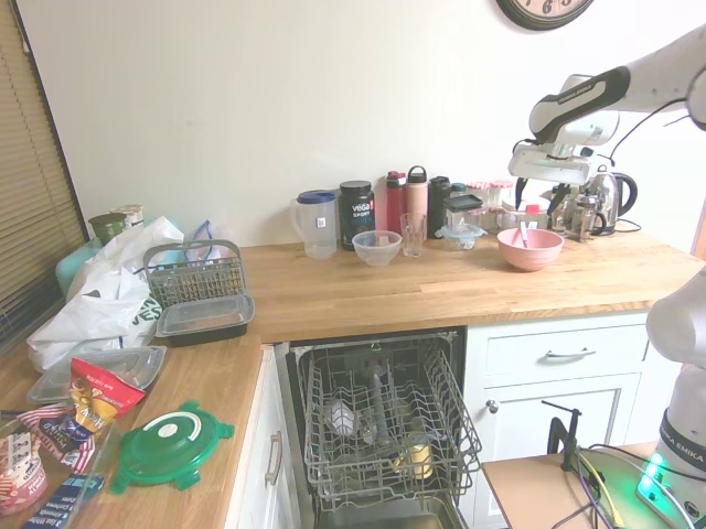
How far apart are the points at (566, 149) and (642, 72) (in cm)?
31.2
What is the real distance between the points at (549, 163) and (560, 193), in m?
0.10
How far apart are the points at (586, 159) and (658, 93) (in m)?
0.35
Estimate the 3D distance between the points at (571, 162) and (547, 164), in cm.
5.5
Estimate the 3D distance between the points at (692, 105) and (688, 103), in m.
0.01
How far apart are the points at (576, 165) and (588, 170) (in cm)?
3.1
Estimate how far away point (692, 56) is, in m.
0.63
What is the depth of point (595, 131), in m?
0.89
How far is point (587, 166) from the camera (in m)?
1.05
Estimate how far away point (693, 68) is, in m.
0.63
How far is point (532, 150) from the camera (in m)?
1.04
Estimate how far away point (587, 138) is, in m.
0.90
